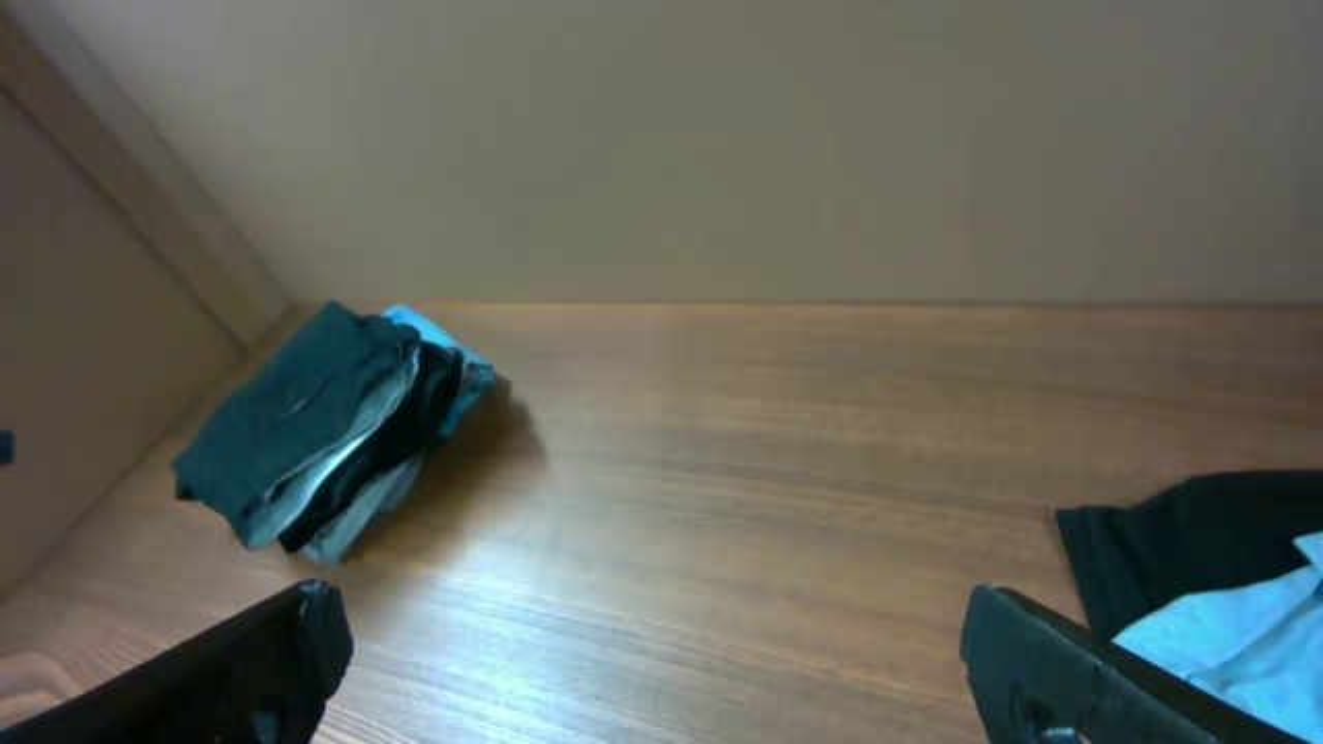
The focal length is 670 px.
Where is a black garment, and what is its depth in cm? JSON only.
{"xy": [1197, 540], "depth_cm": 43.7}
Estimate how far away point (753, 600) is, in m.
0.51
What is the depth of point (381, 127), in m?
0.72
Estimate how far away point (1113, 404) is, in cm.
53.7
